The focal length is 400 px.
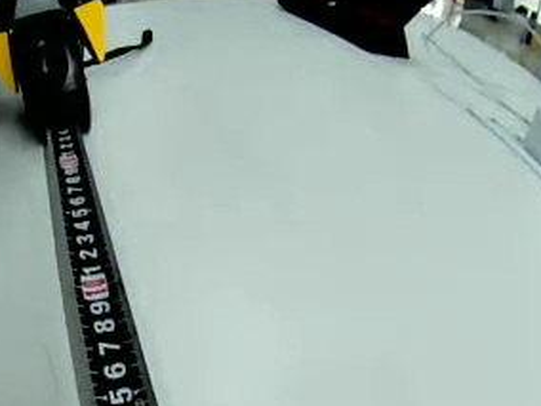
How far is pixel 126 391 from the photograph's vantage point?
0.413ft

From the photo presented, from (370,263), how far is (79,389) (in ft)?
0.494

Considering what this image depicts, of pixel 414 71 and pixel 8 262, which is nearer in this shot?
pixel 8 262

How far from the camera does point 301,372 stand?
15.2 centimetres

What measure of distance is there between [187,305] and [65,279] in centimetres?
5.8

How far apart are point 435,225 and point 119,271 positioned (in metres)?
0.187

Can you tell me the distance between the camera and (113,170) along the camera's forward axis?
9.03 inches

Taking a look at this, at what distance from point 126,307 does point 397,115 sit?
0.287m

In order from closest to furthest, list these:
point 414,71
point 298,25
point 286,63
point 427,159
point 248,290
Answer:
point 248,290
point 427,159
point 286,63
point 414,71
point 298,25

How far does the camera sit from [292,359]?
0.156 meters

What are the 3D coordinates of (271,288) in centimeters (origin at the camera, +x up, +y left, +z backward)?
(-3.8, -0.1, -18.1)

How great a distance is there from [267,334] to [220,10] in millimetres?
505

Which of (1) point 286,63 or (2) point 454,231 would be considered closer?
(2) point 454,231

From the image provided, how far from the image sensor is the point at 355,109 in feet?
1.100

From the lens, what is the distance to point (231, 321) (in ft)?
0.538

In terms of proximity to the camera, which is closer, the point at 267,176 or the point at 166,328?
the point at 166,328

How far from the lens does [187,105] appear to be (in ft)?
0.980

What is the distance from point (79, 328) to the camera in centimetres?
14.3

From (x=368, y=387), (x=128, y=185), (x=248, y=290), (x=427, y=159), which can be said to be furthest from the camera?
(x=427, y=159)

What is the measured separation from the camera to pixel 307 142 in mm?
280

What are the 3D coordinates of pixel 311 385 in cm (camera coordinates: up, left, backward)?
(-7.0, -1.9, -14.8)

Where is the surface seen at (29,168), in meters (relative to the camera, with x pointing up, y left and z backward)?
(0.029, 0.150, -0.226)

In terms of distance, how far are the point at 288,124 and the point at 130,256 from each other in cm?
16.1
